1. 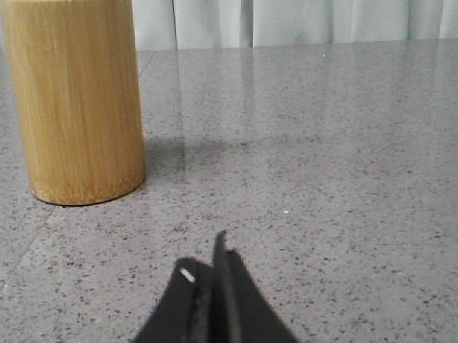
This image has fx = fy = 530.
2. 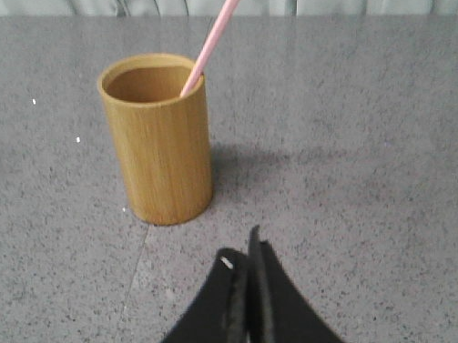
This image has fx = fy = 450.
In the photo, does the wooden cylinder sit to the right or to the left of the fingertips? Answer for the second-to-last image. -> left
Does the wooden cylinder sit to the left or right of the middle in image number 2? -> left
